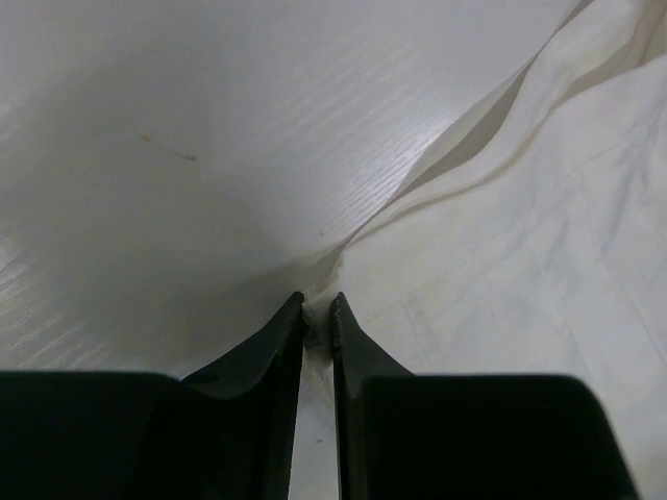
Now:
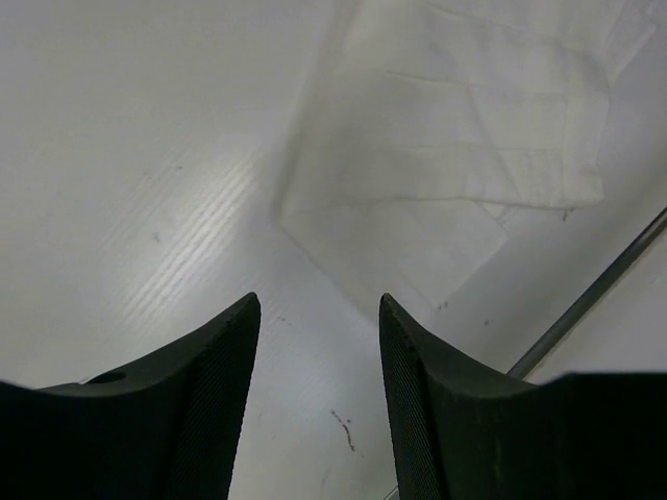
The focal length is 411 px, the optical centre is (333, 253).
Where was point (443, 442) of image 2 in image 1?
on the gripper
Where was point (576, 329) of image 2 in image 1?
out of view
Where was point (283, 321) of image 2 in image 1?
out of view
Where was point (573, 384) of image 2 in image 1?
on the gripper
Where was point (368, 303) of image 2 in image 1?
out of view
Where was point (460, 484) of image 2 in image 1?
on the gripper
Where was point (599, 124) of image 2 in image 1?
out of view
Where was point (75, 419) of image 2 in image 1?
on the gripper
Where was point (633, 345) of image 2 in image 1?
out of view
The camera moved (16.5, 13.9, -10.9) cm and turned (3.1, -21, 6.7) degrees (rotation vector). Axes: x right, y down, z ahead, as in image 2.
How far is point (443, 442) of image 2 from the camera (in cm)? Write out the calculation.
Match in image 1: it moves with the camera, so can't triangulate
Estimated depth ≈ 5.8 cm
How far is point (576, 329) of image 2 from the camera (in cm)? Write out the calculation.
Match in image 1: out of view, so can't triangulate
Estimated depth ≈ 32.5 cm
